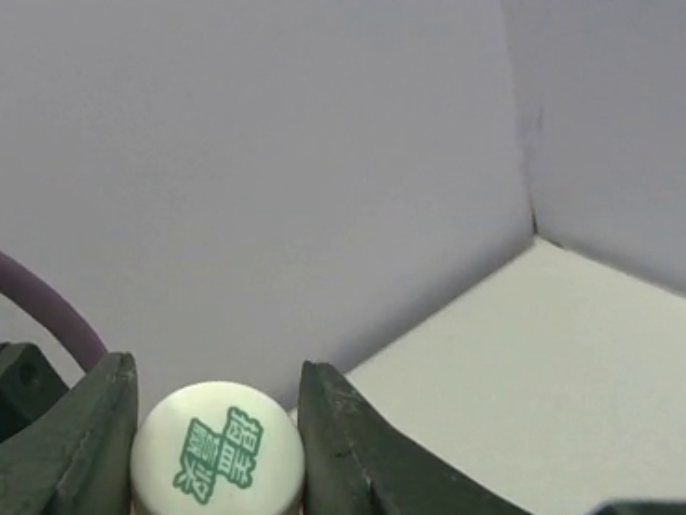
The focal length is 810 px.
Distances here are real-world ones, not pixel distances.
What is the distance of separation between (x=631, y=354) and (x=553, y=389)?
3.32 inches

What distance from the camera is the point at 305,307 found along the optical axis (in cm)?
83.5

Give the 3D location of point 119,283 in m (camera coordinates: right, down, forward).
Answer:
(-0.198, 0.023, 0.696)

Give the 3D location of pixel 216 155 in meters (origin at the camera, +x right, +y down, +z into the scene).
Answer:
(-0.113, -0.091, 0.710)

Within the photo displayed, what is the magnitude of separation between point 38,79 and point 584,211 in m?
0.598

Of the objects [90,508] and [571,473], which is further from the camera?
[571,473]

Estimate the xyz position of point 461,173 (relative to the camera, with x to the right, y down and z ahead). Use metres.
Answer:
(0.125, -0.090, 0.901)

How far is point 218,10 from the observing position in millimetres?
665

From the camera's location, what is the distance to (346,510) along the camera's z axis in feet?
0.296

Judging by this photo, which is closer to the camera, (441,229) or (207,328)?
(207,328)

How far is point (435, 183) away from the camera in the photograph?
2.895 ft

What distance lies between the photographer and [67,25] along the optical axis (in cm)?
59.4

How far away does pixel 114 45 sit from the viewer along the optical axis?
62.1 cm

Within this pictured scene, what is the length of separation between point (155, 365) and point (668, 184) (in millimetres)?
516

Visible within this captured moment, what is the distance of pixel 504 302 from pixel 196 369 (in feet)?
1.167

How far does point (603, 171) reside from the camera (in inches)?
34.25

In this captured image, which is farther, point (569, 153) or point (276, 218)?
point (569, 153)

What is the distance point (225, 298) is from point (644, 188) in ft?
1.398

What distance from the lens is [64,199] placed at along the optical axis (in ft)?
2.093

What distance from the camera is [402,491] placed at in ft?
0.284

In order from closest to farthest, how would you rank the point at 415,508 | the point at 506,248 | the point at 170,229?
the point at 415,508
the point at 170,229
the point at 506,248

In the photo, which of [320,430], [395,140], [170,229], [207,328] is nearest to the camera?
[320,430]

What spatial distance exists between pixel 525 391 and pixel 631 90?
0.979 feet
